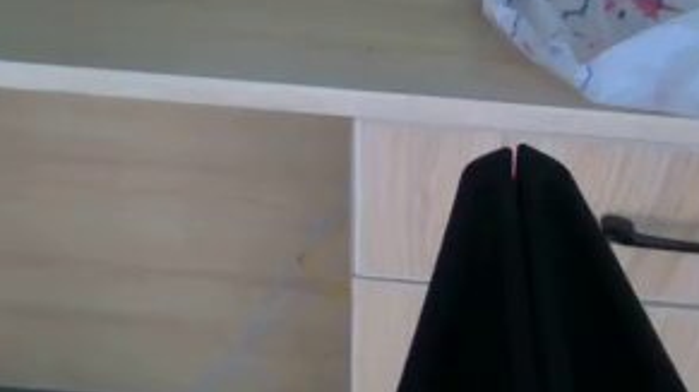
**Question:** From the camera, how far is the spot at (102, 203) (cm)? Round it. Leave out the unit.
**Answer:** 122

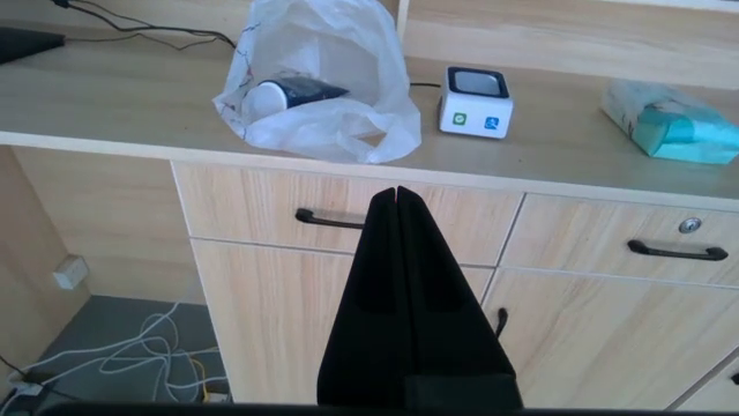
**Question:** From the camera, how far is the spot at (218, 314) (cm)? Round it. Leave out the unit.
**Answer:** 66

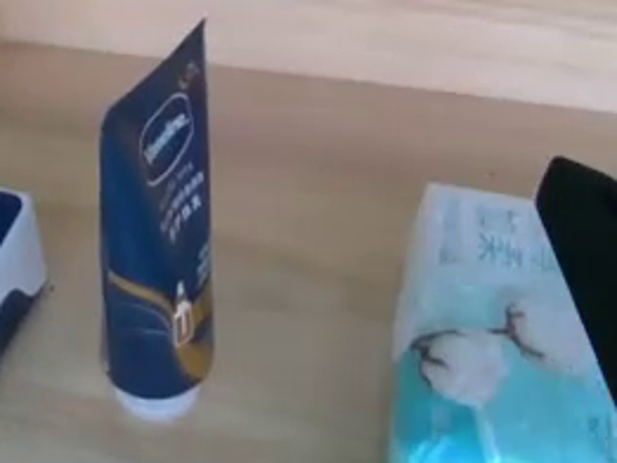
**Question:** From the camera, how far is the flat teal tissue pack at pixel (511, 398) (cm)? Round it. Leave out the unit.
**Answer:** 36

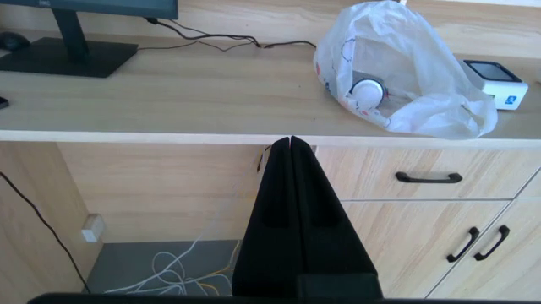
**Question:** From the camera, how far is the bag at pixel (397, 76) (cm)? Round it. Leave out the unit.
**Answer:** 62

